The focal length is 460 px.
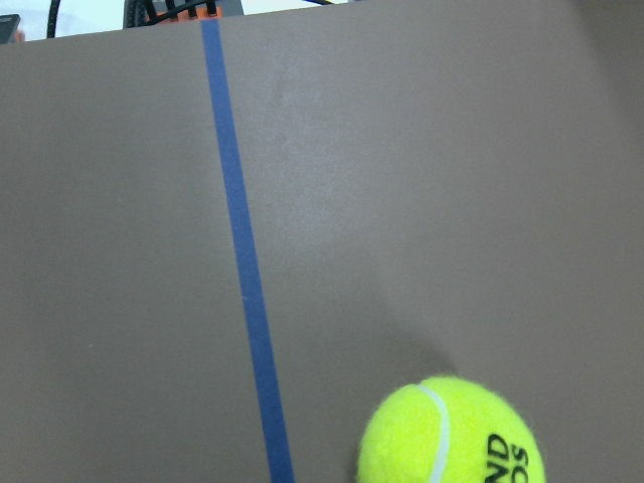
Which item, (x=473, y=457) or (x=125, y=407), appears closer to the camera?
(x=473, y=457)

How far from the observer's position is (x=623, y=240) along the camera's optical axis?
0.824 ft

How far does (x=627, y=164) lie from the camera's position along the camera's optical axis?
0.27 m

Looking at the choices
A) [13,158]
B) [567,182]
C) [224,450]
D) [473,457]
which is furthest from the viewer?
[567,182]

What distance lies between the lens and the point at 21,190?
22.2cm

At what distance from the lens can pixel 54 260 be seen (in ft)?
0.70

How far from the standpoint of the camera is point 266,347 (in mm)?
212

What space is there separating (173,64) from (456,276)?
189 millimetres

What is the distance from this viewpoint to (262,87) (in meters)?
0.26

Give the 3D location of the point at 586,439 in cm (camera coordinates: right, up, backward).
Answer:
(12.2, -9.3, -21.4)

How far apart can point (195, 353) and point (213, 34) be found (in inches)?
6.99

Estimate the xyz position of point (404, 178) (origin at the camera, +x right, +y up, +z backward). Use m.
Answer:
(0.044, 0.033, -0.248)

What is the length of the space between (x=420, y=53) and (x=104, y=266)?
211mm

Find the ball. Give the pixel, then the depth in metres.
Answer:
(452, 434), 0.153 metres

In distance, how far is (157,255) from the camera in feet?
0.72

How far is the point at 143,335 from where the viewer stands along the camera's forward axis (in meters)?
0.21

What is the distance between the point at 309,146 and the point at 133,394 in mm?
147

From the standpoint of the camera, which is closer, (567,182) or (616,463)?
(616,463)
